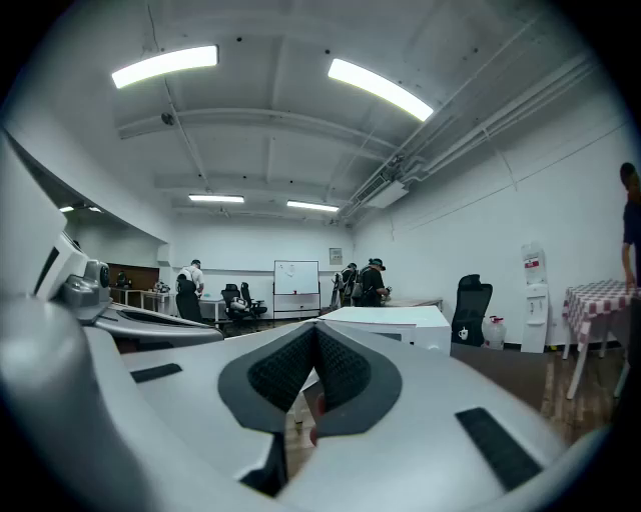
Depth-wise, how much farther is the spot at pixel 253,209 than the spot at pixel 431,142? Answer: The depth of the spot at pixel 253,209 exceeds that of the spot at pixel 431,142 by 213 cm.
nearer the camera? the spot at pixel 326,195 or the microwave at 386,323 Answer: Looking at the spot at pixel 326,195 and the microwave at 386,323, the camera sits closer to the microwave at 386,323.
How far is it from the spot at pixel 253,209 over to the microwave at 386,323? Answer: A string stretched from the spot at pixel 253,209 to the microwave at 386,323 would measure 439 cm.
Work out which of the spot at pixel 209,158 and the spot at pixel 334,369 is closer to the camera. Answer: Of the spot at pixel 209,158 and the spot at pixel 334,369, nearest the camera position is the spot at pixel 334,369.
Please tell me the depth of the spot at pixel 289,252 as seen from the camera. Answer: Relative to the camera, the spot at pixel 289,252 sits at a depth of 438 cm.
Estimate the distance from the camera to the spot at pixel 434,181. Answer: From the viewpoint of this photo, the spot at pixel 434,181 is 224 cm away.
